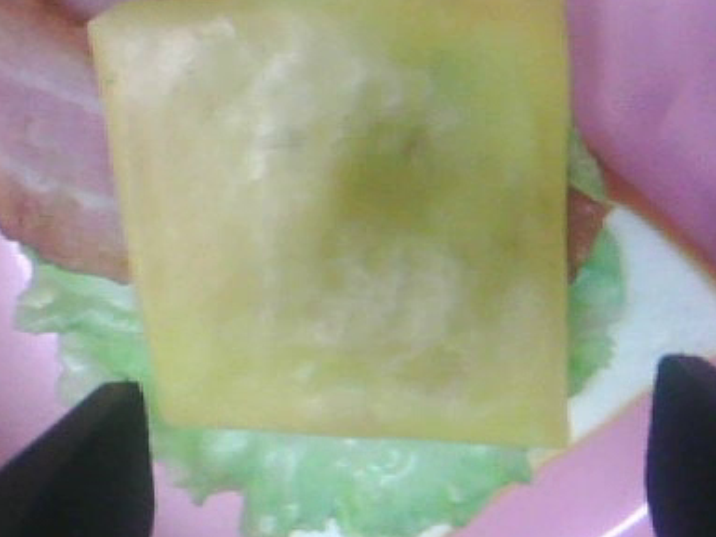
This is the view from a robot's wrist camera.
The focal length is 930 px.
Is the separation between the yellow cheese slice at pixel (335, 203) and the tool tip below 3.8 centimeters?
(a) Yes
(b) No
b
